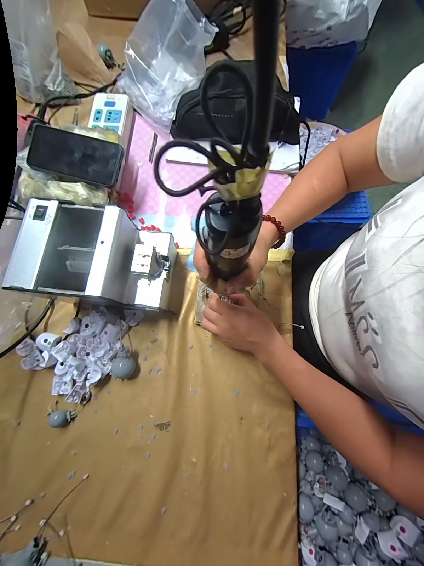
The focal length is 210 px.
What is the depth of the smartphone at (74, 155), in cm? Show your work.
Edges: (29, 145), (120, 170)
True size parallel to the image plane ≈ 16.7 cm
Size in pixels = sqrt((120 - 29)^2 + (170 - 145)^2) = 94 px
Depth = focal length * true size / size in pixels = 210 * 16.7 / 94 = 37.3 cm
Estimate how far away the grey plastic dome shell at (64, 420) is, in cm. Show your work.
Edges: (48, 416), (76, 416)
True size parallel to the image plane ≈ 4.6 cm
Size in pixels = 76 - 48 = 28 px
Depth = focal length * true size / size in pixels = 210 * 4.6 / 28 = 34.5 cm
